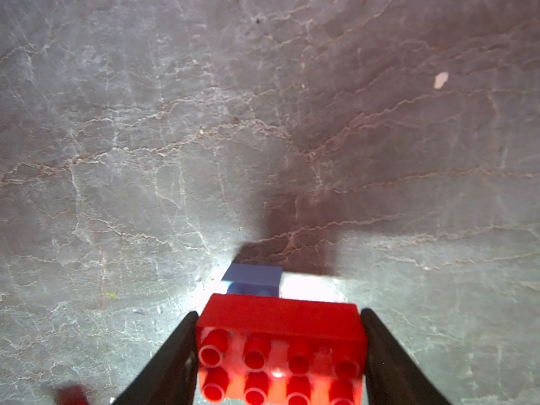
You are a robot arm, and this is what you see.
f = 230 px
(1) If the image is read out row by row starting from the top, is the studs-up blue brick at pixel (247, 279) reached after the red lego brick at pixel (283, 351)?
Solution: no
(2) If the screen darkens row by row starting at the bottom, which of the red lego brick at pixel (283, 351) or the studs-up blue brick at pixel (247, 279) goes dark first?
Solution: the red lego brick
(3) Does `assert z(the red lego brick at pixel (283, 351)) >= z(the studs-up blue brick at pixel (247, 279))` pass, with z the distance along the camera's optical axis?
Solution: no
